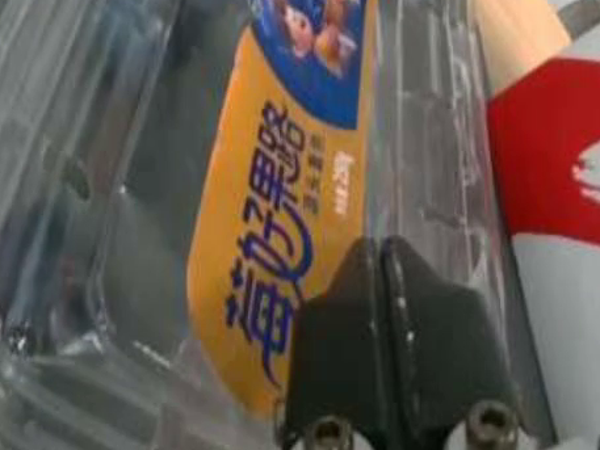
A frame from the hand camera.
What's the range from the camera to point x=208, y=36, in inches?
7.7 in
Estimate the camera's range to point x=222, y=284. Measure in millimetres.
142 mm
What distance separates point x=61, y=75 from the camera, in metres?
0.150 m
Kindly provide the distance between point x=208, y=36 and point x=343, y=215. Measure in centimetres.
6.7 cm
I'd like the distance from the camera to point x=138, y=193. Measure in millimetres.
157 mm
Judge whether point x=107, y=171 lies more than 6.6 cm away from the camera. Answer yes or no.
yes
